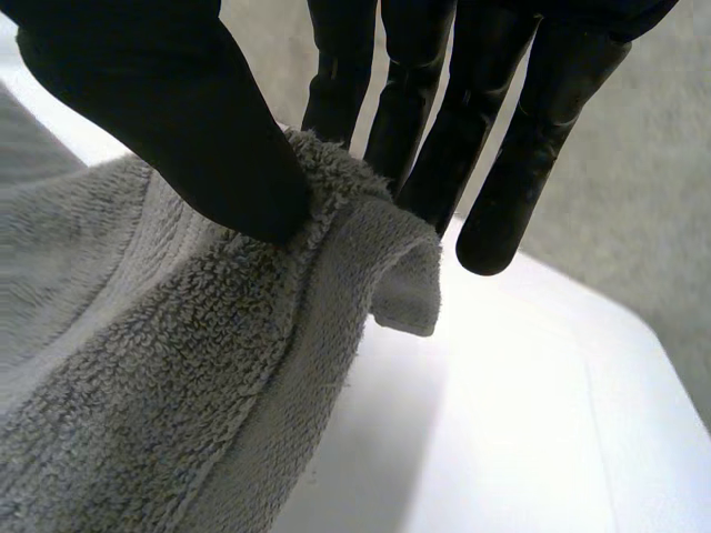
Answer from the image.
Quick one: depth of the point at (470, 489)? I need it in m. It's about 0.235 metres away.
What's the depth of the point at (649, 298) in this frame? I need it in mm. Looks like 592 millimetres.
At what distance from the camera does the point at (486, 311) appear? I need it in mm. 419 millimetres, roughly.
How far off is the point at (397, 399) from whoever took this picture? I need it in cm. It's about 27.3 centimetres away.
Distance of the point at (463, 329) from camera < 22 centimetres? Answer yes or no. no
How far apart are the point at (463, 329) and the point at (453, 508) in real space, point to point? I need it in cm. roughly 17.2 centimetres
